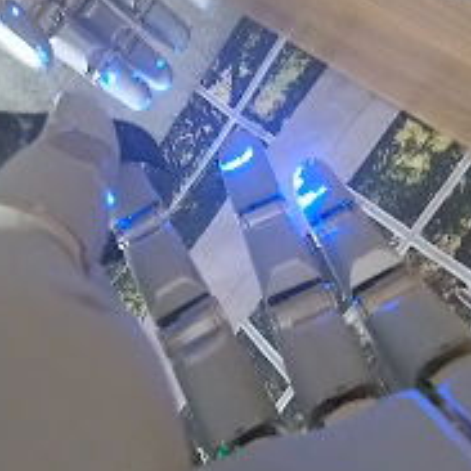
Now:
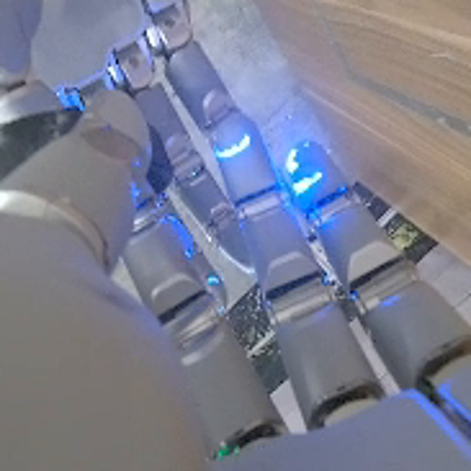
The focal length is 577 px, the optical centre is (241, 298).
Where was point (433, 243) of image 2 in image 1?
[323, 66]
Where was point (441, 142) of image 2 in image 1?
out of view
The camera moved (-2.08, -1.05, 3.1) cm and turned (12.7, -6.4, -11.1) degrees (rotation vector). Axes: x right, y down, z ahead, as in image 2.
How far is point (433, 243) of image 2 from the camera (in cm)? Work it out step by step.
In image 1: (323, 66)
Lens distortion: small, but non-square pixels can throw off triangulation
Depth ≈ 77.7 cm
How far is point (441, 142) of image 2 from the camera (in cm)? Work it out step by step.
In image 1: out of view, so can't triangulate
Depth ≈ 52.7 cm
